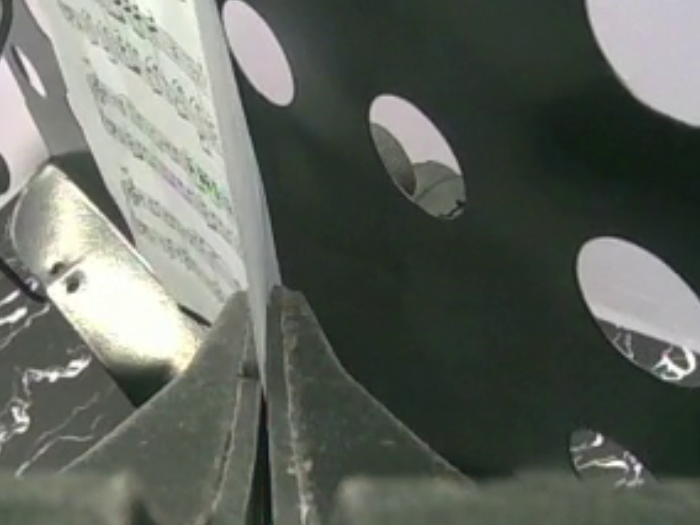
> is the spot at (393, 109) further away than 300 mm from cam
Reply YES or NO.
NO.
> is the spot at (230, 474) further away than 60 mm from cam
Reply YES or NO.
YES.
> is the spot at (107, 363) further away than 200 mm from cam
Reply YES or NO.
YES.
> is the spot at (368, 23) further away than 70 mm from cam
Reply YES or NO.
YES.
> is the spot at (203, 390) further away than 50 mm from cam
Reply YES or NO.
YES.
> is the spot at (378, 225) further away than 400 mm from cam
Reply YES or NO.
NO.
